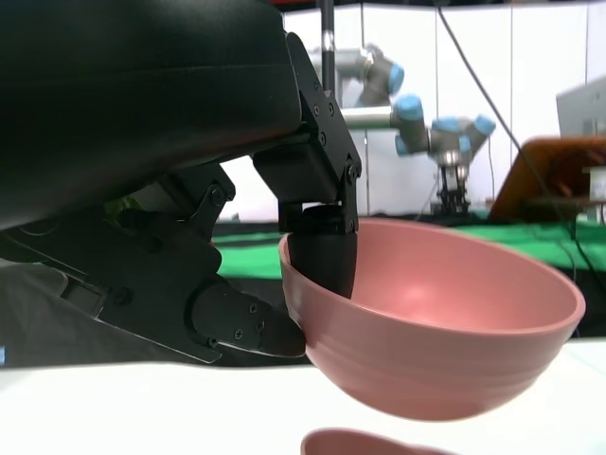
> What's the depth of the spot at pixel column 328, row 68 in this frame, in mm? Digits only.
722
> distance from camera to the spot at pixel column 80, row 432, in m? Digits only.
0.355
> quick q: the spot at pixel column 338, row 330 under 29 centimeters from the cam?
yes
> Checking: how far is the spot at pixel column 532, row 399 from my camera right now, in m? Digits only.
0.375
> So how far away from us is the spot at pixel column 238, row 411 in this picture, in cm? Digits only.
38.6
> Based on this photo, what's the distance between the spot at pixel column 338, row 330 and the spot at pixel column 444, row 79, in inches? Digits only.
79.7
